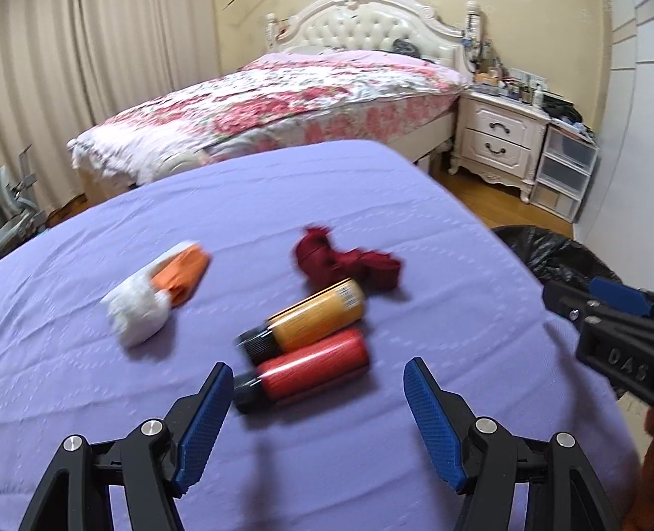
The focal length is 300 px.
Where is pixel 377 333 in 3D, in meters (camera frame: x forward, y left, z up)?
(0.164, -0.029, -0.038)

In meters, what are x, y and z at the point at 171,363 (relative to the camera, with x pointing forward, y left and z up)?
(0.154, 0.092, -0.057)

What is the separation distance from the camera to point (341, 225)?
0.798 ft

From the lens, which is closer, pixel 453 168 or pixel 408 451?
pixel 408 451

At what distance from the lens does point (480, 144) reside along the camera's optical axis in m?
1.476

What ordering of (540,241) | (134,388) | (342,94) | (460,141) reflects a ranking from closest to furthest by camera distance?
(134,388) < (540,241) < (342,94) < (460,141)

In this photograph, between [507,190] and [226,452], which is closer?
[226,452]

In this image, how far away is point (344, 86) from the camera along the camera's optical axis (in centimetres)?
82.0

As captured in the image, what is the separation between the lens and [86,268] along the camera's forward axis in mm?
232

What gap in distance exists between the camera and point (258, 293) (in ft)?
0.631

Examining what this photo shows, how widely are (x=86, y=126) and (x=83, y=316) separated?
2643mm

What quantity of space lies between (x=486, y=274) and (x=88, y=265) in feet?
1.178

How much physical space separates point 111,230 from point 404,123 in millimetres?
1074

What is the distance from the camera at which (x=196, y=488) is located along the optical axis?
10.1 centimetres

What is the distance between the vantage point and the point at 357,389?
0.140 metres

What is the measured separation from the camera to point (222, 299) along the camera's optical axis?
0.191 m

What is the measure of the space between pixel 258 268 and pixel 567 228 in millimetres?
1831

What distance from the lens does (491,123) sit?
1357mm

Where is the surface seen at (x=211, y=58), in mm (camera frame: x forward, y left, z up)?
(2375, 1157, 2177)

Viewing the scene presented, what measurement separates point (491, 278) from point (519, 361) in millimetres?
67

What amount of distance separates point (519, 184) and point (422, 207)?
5.398 ft

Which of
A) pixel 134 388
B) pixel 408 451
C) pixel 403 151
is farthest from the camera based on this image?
pixel 403 151

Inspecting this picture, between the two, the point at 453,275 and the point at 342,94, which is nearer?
the point at 453,275
